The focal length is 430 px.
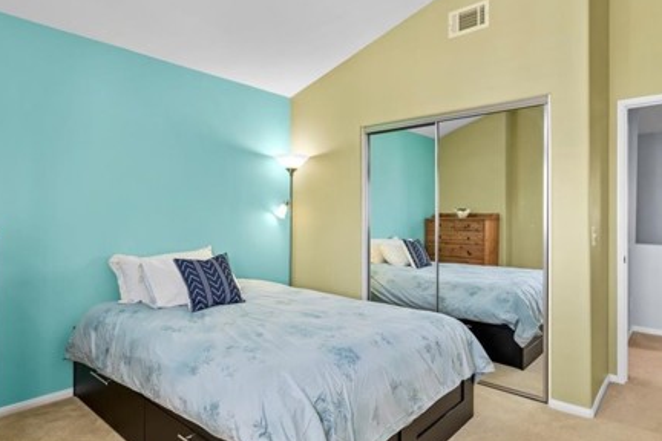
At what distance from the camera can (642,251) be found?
4865 millimetres

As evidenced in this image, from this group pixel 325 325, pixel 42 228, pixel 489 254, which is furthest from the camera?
pixel 489 254

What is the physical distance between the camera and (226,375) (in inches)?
72.1

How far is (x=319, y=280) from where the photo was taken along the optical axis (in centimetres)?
439

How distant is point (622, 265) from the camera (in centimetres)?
349

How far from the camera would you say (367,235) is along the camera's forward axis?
4057 mm

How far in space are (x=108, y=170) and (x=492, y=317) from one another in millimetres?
3135

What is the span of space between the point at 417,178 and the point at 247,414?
2578mm

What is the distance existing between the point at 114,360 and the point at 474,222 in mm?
2744

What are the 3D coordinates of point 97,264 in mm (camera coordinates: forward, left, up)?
(3139, 1742, -325)

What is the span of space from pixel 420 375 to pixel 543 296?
1.37 meters

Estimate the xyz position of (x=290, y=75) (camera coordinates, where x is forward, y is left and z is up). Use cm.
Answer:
(417, 40, 139)

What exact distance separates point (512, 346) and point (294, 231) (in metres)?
2.32

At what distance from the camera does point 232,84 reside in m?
4.05

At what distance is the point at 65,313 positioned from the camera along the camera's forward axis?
298 cm

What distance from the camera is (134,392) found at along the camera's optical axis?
7.73 ft

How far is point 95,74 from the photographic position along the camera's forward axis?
311 centimetres

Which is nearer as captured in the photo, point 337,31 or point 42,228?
point 42,228

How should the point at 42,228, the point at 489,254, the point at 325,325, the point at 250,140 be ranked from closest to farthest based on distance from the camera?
1. the point at 325,325
2. the point at 42,228
3. the point at 489,254
4. the point at 250,140

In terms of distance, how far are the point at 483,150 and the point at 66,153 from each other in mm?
3059

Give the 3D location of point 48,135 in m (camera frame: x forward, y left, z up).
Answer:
(2.88, 1.94, 0.58)

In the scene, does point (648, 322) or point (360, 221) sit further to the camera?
point (648, 322)

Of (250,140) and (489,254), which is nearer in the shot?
(489,254)
